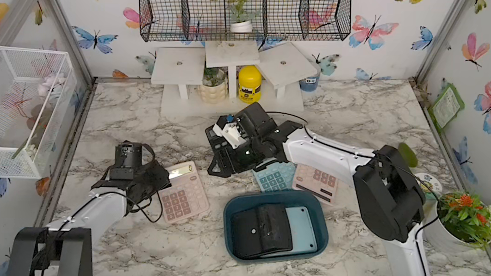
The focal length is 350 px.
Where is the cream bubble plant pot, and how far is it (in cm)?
(214, 88), 109.8 cm
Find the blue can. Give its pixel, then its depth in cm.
(310, 84), 116.9 cm
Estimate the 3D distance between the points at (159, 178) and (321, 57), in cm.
68.0
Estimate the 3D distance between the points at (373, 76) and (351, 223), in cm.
56.3
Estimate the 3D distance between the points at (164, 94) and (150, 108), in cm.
6.8
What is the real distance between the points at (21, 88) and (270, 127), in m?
0.669
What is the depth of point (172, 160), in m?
1.028
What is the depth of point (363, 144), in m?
1.073
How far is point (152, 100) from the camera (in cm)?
118.3
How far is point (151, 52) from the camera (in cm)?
118.5
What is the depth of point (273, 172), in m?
0.977
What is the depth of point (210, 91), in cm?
109.8
